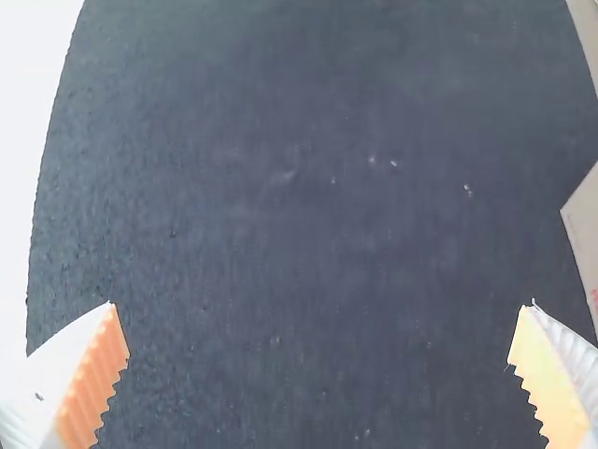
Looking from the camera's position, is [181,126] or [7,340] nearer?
[7,340]

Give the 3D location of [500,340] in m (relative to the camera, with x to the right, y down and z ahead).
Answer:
(0.125, 0.074, 0.336)

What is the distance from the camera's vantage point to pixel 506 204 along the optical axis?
0.380 meters

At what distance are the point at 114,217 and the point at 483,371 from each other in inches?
11.69

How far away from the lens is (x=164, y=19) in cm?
47.3

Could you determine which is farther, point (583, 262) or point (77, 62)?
point (77, 62)

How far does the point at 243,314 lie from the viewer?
1.131ft

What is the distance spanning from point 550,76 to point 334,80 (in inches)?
8.52

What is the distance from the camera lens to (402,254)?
0.363 metres

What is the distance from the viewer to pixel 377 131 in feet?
1.337

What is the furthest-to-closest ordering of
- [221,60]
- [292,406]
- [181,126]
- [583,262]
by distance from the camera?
[221,60]
[181,126]
[583,262]
[292,406]

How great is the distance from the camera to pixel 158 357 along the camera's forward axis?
0.331m

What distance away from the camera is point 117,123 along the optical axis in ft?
1.359

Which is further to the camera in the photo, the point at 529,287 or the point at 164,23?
the point at 164,23

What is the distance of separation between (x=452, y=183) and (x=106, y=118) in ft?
0.997

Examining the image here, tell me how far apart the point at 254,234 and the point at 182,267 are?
5.8cm

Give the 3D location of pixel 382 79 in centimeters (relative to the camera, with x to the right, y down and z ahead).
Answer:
(5.3, -13.4, 43.2)

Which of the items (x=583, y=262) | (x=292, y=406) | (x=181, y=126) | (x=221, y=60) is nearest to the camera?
(x=292, y=406)

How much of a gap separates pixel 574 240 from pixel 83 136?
1.393 ft

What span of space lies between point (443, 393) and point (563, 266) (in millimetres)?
139

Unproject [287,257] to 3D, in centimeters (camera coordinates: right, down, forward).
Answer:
(-2.4, 1.7, 36.2)

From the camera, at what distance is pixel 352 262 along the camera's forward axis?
1.182 ft

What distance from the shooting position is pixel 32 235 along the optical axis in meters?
0.369
